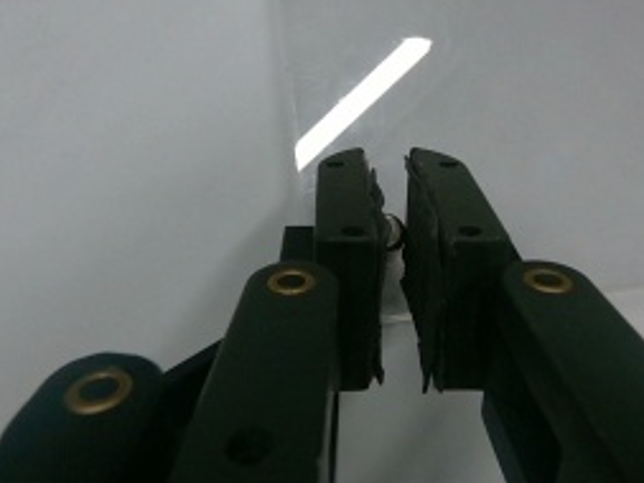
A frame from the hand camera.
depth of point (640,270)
11.6 cm
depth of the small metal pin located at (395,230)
10.8 cm
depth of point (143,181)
12.4 cm
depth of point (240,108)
13.0 cm
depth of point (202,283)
11.5 cm
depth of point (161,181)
12.4 cm
